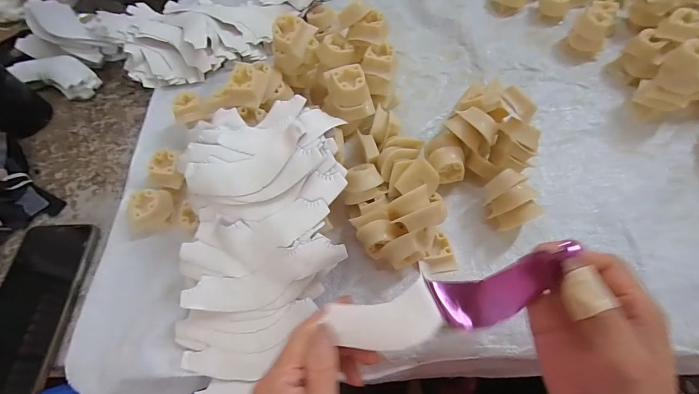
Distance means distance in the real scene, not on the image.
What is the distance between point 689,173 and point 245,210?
462 millimetres

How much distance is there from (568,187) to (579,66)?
0.18 m

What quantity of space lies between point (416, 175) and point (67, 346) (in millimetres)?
369

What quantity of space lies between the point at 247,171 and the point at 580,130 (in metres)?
0.38

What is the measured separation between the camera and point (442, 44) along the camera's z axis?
46.0 cm

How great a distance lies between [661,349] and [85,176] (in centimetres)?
54.6

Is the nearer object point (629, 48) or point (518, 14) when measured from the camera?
point (629, 48)

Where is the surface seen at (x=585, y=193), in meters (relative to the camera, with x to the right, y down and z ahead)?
(0.254, -0.004, 0.351)

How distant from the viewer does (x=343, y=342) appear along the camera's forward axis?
21.3cm

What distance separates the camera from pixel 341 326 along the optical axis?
0.21 meters

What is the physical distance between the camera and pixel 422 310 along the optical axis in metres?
0.21

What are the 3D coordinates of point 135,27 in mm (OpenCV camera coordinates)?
(-284, -225, 433)

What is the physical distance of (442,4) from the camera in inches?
19.07

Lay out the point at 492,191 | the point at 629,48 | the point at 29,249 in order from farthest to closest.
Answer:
the point at 629,48 → the point at 29,249 → the point at 492,191

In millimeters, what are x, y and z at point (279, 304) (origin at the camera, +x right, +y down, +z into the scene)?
(-62, 96, 291)

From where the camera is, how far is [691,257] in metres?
0.31

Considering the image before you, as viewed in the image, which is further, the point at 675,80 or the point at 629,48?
the point at 629,48

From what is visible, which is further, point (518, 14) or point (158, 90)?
point (518, 14)

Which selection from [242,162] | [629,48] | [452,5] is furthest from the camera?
[452,5]

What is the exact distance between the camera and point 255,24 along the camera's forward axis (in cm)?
46.3

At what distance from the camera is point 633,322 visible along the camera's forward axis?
0.18 meters

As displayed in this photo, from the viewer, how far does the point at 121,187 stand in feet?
1.27

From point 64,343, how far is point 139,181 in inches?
6.95
